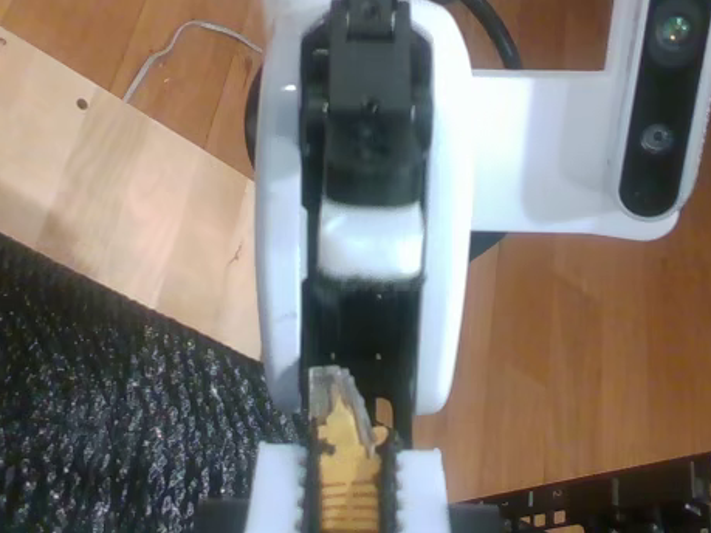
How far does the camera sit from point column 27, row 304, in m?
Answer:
About 0.473m.
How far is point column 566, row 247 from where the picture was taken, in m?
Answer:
About 2.427m.
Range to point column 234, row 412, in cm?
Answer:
About 53.9cm.
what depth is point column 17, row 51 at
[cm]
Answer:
About 63.4cm.
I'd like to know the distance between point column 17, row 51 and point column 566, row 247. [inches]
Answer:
About 76.9in.
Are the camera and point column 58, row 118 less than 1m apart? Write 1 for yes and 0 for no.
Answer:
1
